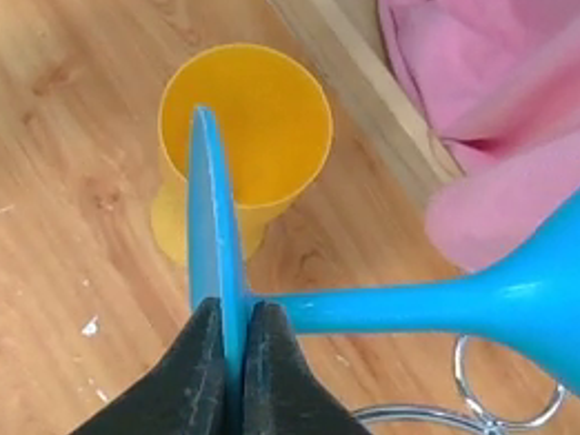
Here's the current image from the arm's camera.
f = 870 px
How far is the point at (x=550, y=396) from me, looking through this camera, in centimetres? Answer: About 57.9 cm.
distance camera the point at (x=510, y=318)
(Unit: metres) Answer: About 0.156 m.
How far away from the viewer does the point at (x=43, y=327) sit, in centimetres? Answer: About 52.9 cm.
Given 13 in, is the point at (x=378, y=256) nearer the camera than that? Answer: No.
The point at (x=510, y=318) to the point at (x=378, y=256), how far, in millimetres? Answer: About 427 mm.
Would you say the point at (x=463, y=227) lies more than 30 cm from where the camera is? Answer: Yes.
